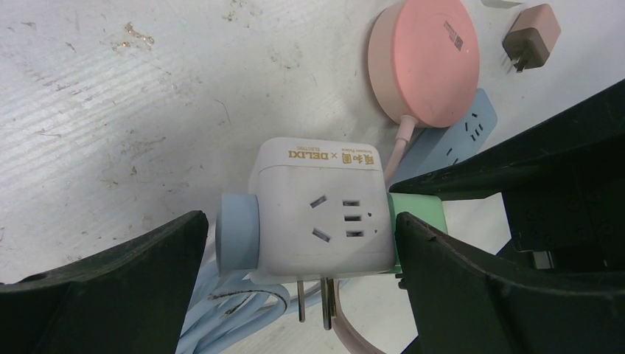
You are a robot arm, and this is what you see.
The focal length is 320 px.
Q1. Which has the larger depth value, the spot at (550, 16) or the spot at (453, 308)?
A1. the spot at (550, 16)

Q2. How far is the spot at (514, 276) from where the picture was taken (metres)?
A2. 0.073 m

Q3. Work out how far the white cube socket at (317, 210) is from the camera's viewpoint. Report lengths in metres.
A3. 0.126 m

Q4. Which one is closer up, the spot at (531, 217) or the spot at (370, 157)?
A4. the spot at (370, 157)

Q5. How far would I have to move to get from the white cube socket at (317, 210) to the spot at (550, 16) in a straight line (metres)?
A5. 0.333 m

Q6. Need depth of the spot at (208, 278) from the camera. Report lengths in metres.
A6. 0.199 m

